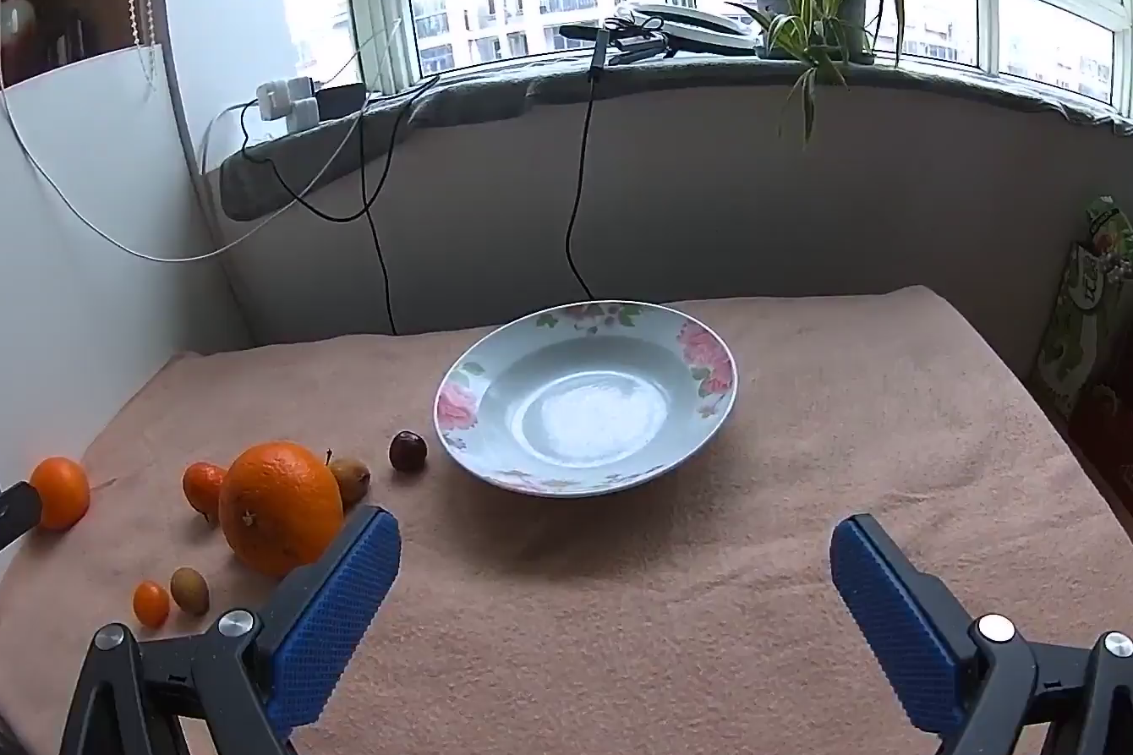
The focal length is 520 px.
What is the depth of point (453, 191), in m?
0.506
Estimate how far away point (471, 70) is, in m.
1.092
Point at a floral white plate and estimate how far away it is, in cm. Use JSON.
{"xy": [587, 399], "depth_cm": 33.2}
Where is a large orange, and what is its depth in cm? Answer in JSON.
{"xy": [281, 513], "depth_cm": 21.3}
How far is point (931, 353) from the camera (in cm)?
33.3
